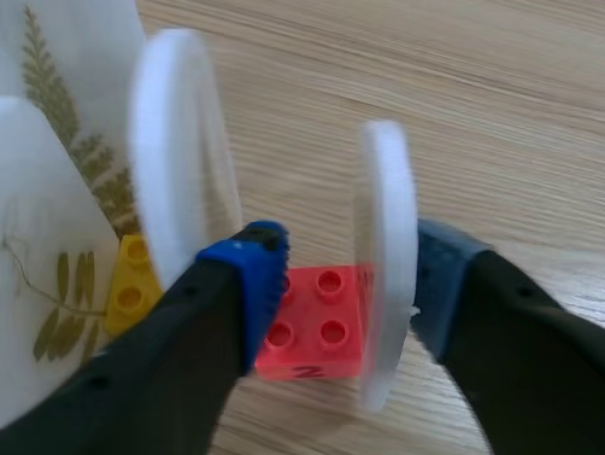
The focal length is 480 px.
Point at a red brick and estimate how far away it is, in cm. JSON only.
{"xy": [319, 325], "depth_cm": 14.2}
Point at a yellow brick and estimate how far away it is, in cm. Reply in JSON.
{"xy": [131, 285], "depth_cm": 14.4}
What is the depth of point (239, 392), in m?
0.154
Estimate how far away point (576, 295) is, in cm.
18.4
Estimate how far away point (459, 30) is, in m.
0.256
